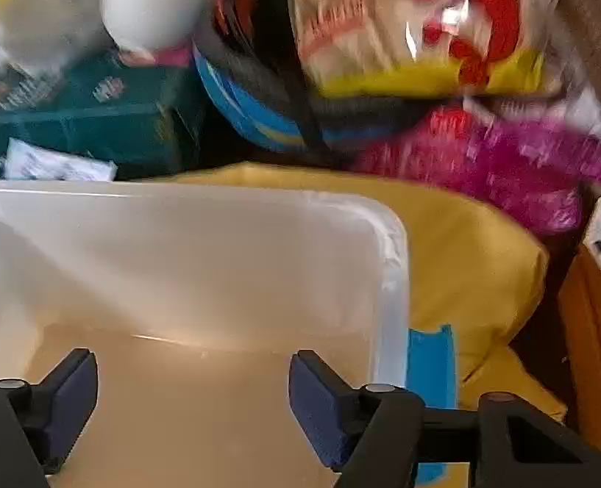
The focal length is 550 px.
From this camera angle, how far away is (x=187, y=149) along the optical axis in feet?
1.564

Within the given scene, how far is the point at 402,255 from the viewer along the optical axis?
24.7cm

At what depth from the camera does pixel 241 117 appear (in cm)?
45.4

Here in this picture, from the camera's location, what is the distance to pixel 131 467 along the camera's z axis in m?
0.312

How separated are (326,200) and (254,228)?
4.4cm

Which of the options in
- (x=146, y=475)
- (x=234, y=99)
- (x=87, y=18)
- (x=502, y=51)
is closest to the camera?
(x=146, y=475)

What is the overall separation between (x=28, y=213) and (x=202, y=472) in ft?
0.635

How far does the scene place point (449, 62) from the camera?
0.373m

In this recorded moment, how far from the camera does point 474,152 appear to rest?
398 mm

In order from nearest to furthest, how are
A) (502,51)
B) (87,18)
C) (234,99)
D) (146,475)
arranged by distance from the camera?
(146,475) < (502,51) < (234,99) < (87,18)

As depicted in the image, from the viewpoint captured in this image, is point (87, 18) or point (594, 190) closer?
point (594, 190)

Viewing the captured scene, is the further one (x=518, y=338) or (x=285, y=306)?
(x=518, y=338)

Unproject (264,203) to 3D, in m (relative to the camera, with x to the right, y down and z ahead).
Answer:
(-0.018, -0.021, 0.277)

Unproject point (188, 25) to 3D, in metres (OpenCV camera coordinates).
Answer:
(-0.101, -0.208, 0.484)

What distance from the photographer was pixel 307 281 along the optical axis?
0.312 metres

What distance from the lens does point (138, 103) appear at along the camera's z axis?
45.0cm

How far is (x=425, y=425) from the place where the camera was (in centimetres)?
8.9

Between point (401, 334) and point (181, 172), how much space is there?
32.2 cm

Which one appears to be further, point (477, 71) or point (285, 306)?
point (477, 71)

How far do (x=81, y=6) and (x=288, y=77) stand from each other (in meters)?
0.227

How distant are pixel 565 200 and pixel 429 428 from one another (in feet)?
1.071

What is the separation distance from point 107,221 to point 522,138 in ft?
1.006

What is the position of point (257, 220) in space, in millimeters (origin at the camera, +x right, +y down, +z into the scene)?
(-23, -12, 286)
